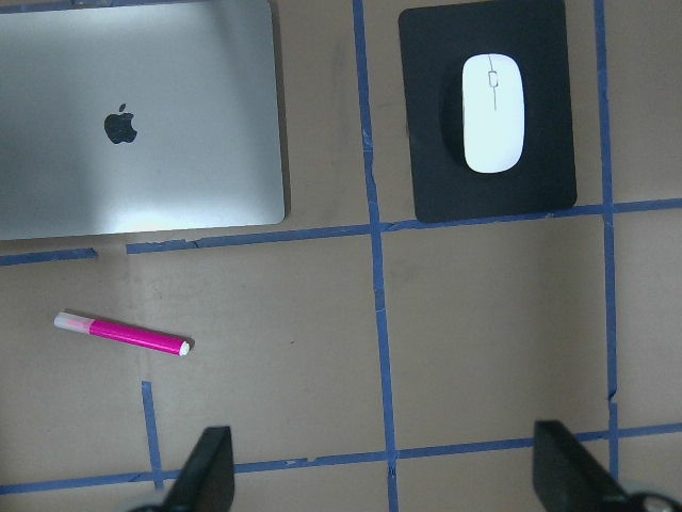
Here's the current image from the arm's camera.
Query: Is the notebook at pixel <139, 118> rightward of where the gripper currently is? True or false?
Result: False
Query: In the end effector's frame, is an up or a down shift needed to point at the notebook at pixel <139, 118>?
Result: Up
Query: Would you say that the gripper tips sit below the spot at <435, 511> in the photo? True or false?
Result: False
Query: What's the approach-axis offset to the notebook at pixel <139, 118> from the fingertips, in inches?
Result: 13.3 in
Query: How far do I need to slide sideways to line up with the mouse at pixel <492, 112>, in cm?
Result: Right: 12.8 cm
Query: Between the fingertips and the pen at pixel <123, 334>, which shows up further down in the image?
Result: The fingertips
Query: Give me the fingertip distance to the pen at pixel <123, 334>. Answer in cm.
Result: 40.7 cm
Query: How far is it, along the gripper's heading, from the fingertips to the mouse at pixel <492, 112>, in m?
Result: 0.328 m
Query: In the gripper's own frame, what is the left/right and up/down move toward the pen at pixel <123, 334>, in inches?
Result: Left: 9.2 in, down: 2.3 in
